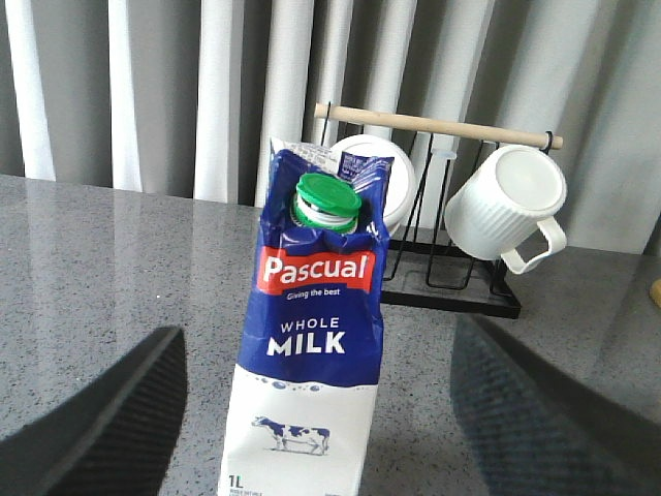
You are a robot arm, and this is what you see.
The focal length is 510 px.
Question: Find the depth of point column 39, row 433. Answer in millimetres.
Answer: 73

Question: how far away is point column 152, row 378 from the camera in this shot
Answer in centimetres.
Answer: 9.3

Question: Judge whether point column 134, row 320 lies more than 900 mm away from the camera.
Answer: nope

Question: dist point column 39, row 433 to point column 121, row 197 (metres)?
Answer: 0.631

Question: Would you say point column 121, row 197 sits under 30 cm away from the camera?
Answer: nope

